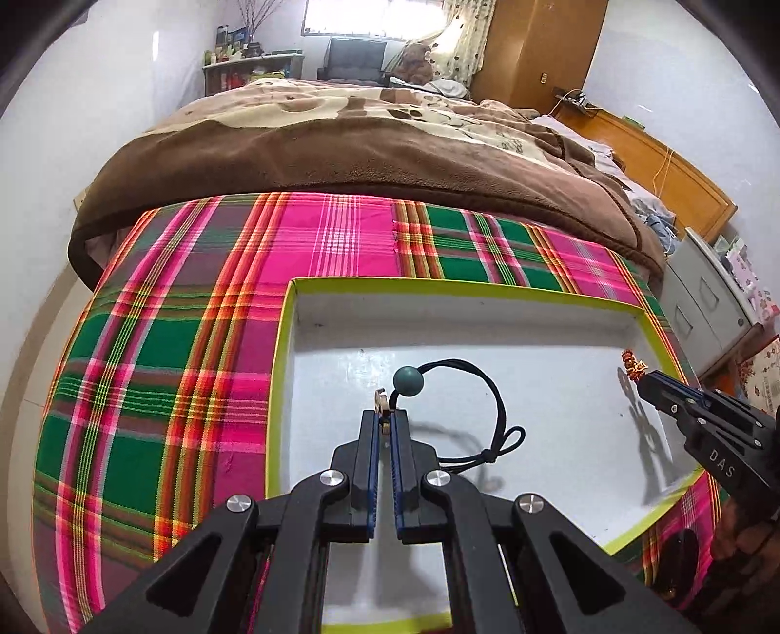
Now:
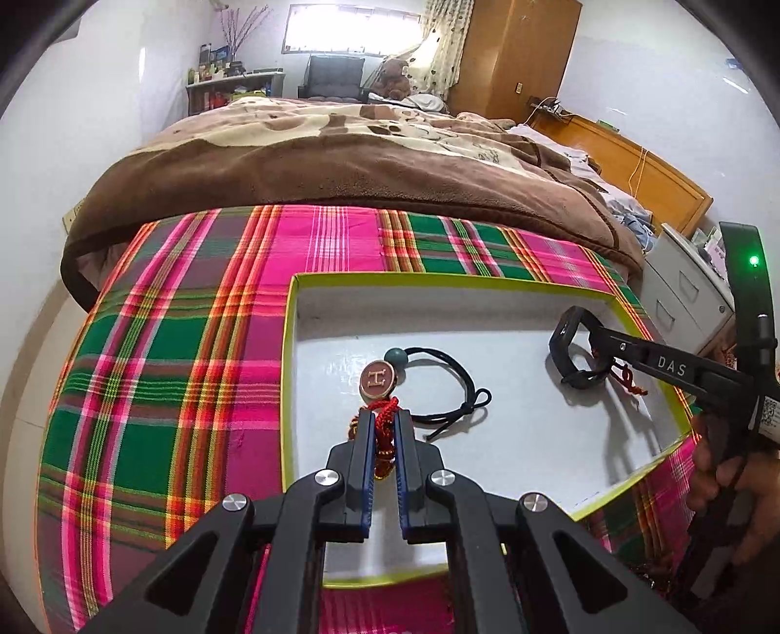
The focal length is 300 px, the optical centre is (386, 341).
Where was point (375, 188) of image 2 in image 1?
[393, 174]
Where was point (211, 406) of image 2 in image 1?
[200, 422]
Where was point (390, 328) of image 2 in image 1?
[401, 340]
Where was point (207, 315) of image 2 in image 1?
[200, 317]
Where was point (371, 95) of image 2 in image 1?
[392, 79]
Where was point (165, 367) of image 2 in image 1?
[154, 376]
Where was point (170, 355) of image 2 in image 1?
[160, 362]
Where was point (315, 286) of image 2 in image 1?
[315, 292]
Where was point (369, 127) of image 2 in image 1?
[389, 111]
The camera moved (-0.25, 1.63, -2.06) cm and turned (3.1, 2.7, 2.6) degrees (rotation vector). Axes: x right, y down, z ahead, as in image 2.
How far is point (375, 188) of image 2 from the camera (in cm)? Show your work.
Match in image 1: (393, 174)
Lens distortion: too large to triangulate
Depth by eye ≈ 54.0 cm
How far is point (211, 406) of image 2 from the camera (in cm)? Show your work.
Match in image 1: (200, 422)
Lens distortion: too large to triangulate
Depth by eye ≈ 13.6 cm
